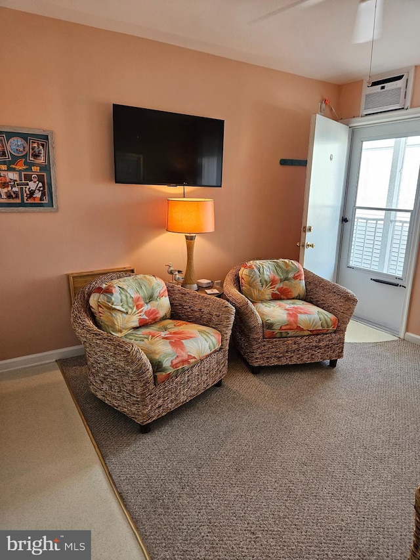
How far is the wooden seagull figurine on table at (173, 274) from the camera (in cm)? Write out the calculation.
Endpoints: (165, 265), (183, 277)
Physical size: about 18.1 cm
Size in pixels = sqrt((183 - 165)^2 + (277 - 265)^2) = 22 px
Focal length: about 350 px
Distance from the camera = focal length * physical size / size in pixels = 350 * 18.1 / 22 = 288.0 cm
